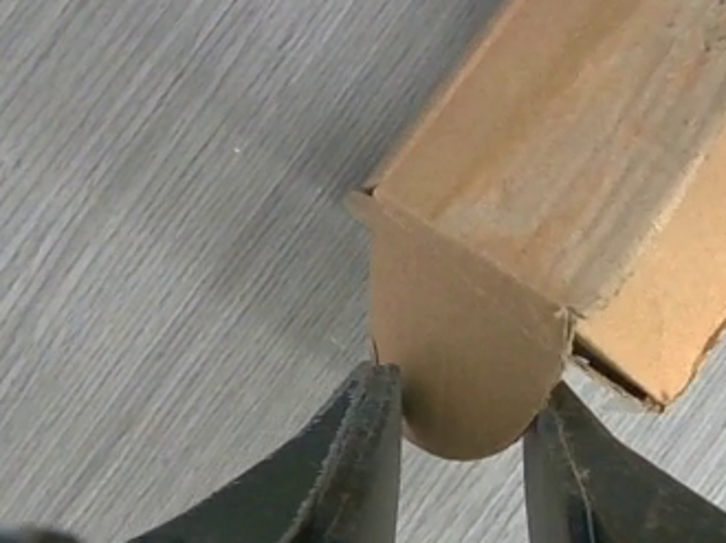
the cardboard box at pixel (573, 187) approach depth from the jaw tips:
1.4 centimetres.
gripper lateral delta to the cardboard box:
Right by 1.8 centimetres.
